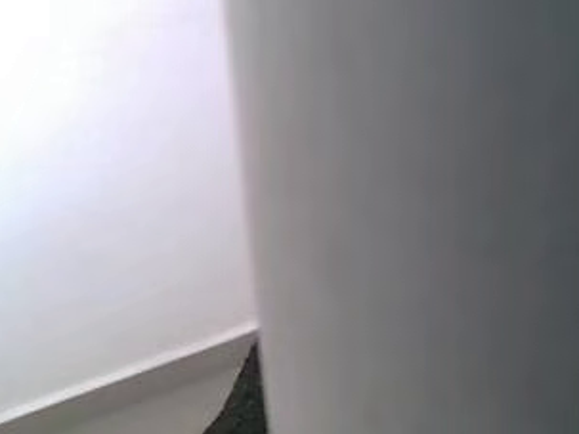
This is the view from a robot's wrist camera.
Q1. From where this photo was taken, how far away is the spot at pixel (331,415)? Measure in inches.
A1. 1.9 inches

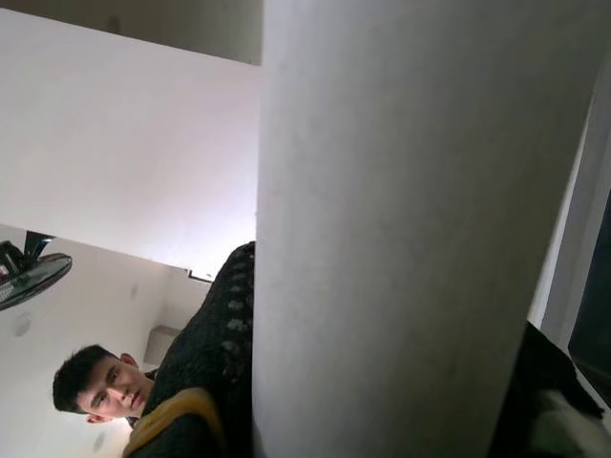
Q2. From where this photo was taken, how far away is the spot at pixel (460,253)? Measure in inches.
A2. 2.1 inches

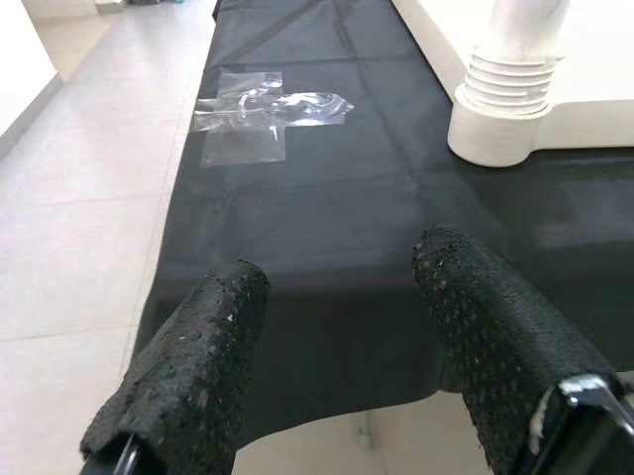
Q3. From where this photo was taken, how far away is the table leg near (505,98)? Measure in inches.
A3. 9.6 inches

